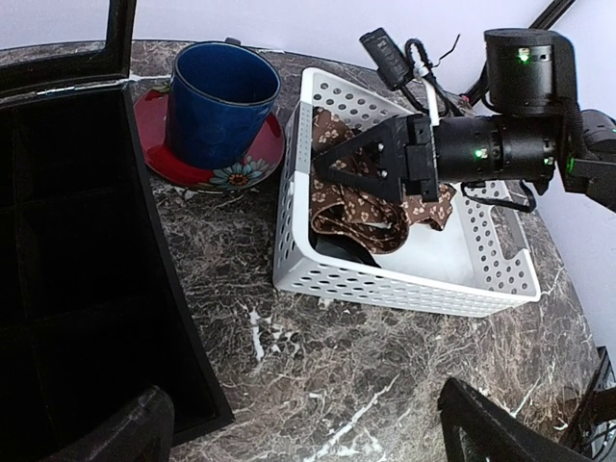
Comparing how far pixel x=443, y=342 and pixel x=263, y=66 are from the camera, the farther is pixel x=443, y=342.
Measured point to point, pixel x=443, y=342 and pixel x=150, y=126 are 36.4cm apart.
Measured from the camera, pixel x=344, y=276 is 22.9cm away.
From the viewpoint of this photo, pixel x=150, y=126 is 27.9cm away.
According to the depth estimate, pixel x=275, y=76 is 25.5cm from the camera.
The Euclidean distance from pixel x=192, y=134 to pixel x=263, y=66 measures 8.7cm.
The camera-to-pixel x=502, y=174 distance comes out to 22.5cm.
